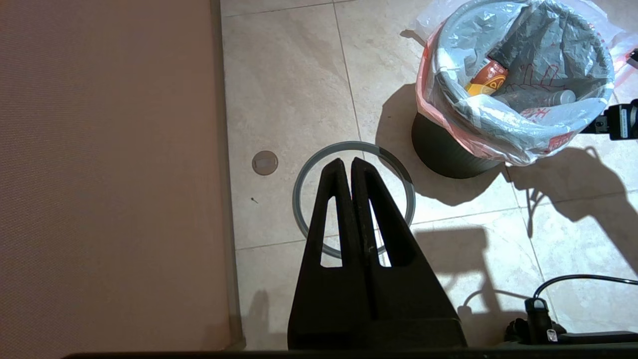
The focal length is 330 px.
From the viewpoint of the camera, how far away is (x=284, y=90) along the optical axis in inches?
30.67

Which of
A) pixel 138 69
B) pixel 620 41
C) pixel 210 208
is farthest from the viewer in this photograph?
pixel 620 41

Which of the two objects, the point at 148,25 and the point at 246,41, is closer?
the point at 148,25

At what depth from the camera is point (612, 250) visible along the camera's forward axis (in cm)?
64.2

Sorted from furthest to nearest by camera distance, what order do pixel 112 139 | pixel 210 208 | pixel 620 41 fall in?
1. pixel 620 41
2. pixel 210 208
3. pixel 112 139

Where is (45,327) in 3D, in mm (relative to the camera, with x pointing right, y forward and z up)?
(-197, 236, -104)

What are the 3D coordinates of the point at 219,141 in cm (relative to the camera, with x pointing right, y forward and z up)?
(-20.0, 66.7, 8.9)

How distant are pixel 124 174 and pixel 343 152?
1.525ft

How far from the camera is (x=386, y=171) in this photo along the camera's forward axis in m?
0.713

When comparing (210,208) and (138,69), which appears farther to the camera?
(210,208)

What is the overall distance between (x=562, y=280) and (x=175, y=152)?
2.449ft

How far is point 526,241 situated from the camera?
655 mm

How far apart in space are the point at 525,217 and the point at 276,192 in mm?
526

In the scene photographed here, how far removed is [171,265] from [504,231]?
0.624 metres

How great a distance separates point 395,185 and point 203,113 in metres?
0.414

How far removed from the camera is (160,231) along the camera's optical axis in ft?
1.327

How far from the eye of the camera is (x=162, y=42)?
1.557 ft

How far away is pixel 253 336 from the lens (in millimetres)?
627

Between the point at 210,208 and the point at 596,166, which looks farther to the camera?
the point at 596,166

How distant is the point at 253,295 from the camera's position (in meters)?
0.646

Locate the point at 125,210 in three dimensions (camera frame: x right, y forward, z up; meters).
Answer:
(-0.224, 0.379, -0.031)

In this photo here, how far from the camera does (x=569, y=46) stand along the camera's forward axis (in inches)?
19.61

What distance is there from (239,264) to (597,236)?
733 mm
